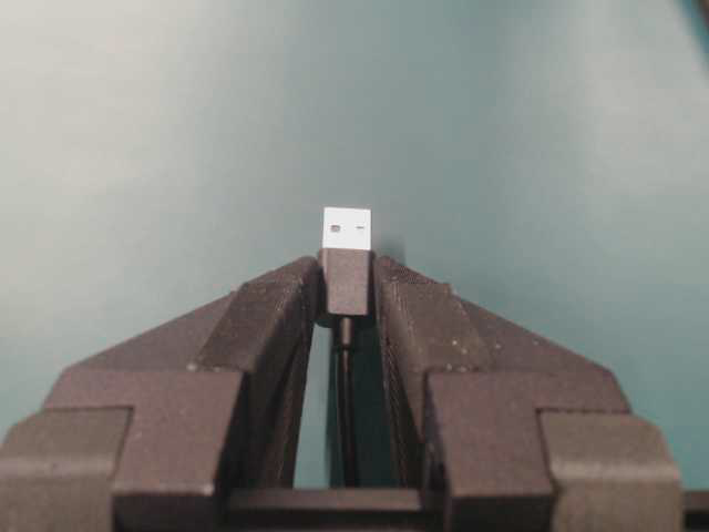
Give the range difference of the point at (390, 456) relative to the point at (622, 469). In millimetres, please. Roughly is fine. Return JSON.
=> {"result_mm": 80}
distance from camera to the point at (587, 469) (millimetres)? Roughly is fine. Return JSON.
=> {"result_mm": 70}
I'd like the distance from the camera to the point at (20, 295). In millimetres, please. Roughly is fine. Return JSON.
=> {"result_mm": 184}
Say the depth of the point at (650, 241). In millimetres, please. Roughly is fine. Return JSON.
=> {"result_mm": 165}
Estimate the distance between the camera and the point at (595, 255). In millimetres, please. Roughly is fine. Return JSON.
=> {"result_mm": 165}
